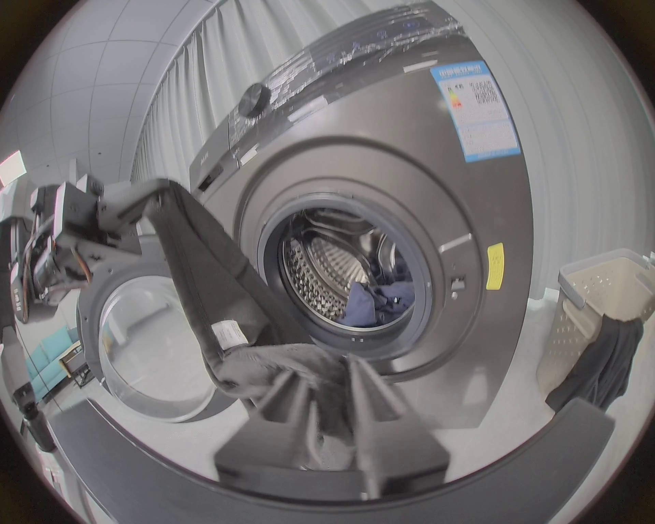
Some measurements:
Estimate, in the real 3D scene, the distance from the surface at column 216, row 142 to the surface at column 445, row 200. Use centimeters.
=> 39.7 centimeters
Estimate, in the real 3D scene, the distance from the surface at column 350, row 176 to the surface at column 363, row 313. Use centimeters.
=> 30.8 centimeters
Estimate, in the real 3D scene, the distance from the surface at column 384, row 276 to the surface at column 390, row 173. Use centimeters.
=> 39.5 centimeters
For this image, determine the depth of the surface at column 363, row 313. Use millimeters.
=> 407 millimeters
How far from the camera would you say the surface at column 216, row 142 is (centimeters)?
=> 26.9 centimeters
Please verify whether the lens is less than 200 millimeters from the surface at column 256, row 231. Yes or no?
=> no
